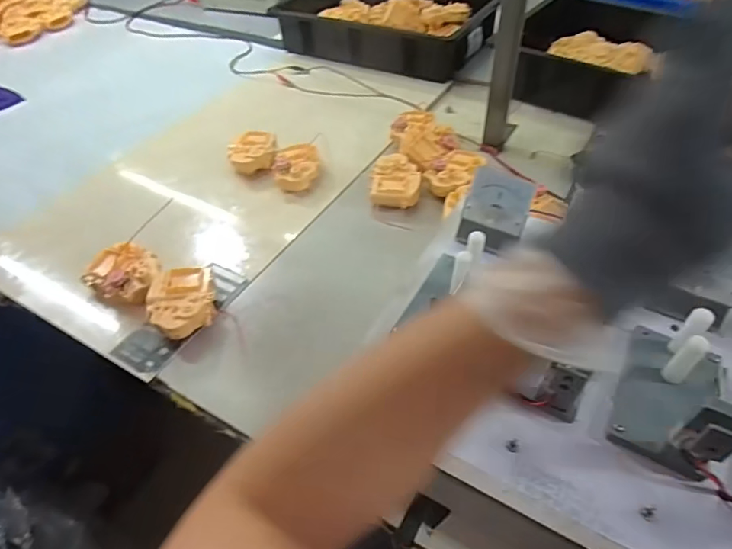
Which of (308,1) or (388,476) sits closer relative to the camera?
(388,476)

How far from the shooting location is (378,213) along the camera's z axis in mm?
685

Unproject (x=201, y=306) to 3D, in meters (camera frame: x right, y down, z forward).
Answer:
(-0.182, 0.036, 0.529)

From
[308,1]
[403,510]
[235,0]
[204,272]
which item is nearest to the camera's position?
[403,510]

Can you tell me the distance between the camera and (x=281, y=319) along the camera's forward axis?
0.57m

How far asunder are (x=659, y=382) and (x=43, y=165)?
1516 mm

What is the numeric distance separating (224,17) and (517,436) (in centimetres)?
147.8

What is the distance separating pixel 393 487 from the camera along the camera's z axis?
24.6 cm

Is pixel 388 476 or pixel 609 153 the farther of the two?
pixel 388 476

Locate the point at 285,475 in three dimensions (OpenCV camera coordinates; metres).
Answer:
(-0.037, 0.092, 0.218)

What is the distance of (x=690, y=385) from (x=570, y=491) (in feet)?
0.46

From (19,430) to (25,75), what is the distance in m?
0.89

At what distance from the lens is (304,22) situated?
106.5 centimetres

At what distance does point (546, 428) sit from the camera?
1.206 ft

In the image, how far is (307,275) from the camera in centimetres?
60.5

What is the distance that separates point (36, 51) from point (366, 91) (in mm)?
1002

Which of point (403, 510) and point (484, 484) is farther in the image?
point (403, 510)

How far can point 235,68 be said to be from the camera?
1.10 m

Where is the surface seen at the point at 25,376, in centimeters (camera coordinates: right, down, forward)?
(-62.5, 18.7, 88.0)

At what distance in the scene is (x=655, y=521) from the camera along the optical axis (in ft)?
1.06

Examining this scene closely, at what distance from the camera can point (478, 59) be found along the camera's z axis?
3.305ft

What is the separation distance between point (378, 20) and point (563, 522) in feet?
3.67

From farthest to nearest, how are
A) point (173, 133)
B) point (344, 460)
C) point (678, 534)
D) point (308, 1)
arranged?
point (308, 1) > point (173, 133) > point (678, 534) > point (344, 460)
